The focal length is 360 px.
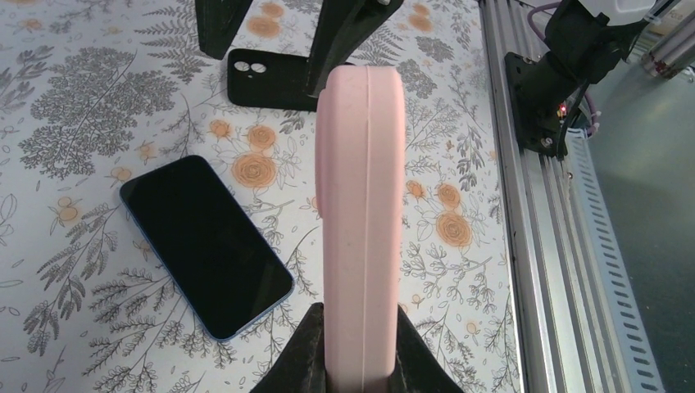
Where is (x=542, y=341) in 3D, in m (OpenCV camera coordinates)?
(0.175, 0.133, 0.319)

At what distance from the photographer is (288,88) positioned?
387mm

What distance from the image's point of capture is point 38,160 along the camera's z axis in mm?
273

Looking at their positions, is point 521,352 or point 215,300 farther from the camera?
point 521,352

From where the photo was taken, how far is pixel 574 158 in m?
0.48

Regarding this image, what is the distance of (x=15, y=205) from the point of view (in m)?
0.25

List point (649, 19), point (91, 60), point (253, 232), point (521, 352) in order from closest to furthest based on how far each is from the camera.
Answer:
point (253, 232)
point (521, 352)
point (91, 60)
point (649, 19)

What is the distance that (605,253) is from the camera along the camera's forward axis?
398 millimetres

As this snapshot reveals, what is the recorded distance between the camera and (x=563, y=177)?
44.7 cm

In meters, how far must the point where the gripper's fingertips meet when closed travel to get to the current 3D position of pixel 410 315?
0.22

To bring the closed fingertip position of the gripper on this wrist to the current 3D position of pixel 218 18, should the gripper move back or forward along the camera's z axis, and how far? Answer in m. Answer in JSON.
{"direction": "forward", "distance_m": 0.102}

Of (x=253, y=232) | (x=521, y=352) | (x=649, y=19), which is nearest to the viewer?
(x=253, y=232)

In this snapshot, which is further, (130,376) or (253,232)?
(253,232)

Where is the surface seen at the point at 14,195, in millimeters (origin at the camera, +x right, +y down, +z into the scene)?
(-244, 0, 256)

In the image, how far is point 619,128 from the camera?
0.55 meters

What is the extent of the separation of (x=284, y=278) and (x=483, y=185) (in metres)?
0.25

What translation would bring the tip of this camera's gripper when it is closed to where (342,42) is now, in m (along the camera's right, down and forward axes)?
(-0.005, -0.118, 0.098)

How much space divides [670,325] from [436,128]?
0.32 m

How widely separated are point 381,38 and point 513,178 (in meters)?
0.26

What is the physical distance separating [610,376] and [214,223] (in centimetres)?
37.4

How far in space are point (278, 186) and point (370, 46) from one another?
26.5 centimetres

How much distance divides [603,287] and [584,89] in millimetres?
250

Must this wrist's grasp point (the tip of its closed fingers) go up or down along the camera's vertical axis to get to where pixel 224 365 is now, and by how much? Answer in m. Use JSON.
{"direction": "down", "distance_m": 0.081}

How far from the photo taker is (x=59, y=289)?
0.770 feet

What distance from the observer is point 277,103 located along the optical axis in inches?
14.62

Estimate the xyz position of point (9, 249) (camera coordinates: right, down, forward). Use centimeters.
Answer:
(-23.0, 3.6, 23.8)

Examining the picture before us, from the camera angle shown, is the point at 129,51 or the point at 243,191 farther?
the point at 129,51
